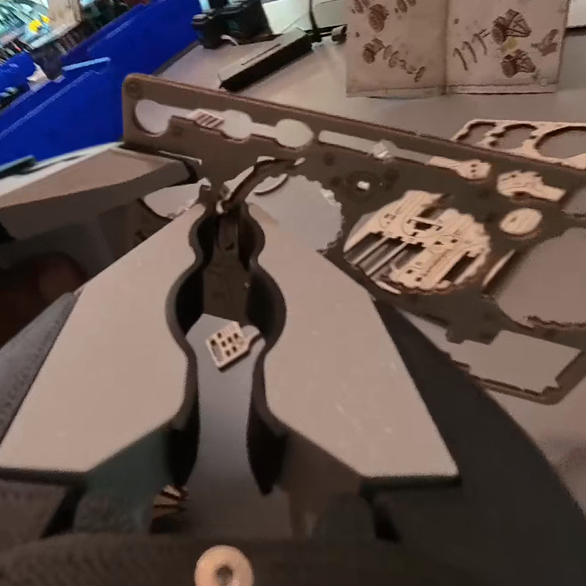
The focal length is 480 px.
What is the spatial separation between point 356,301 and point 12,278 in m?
0.145

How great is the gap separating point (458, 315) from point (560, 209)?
4.6 cm

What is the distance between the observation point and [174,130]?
0.440 feet

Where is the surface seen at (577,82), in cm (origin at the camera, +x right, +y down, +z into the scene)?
(19.0, -14.7, 34.6)

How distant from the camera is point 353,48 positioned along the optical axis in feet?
1.398

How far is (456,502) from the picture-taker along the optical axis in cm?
6.7

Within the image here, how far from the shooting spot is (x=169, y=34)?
923 mm

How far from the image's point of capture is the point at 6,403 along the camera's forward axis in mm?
69

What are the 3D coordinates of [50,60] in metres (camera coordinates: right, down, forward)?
(-0.611, -0.583, 1.071)

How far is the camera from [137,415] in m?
0.071

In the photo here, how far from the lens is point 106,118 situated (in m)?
0.670

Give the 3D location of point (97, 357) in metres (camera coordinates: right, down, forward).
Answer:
(-0.033, 0.010, 0.078)

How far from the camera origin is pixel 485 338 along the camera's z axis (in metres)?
0.169

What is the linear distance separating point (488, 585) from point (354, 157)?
102 mm

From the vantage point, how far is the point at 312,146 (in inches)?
5.19

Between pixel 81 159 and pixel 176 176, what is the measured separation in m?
0.032
